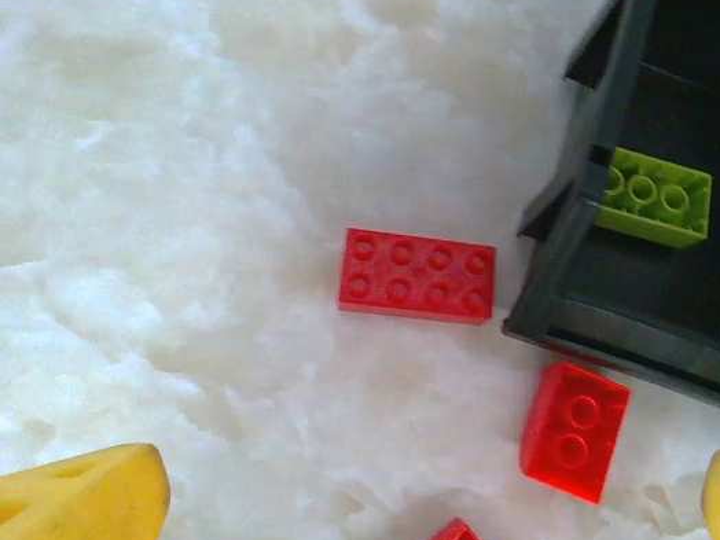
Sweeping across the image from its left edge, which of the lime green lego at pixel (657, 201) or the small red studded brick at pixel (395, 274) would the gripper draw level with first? The small red studded brick.
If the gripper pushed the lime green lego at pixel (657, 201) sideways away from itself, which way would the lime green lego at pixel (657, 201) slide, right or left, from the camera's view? Right.
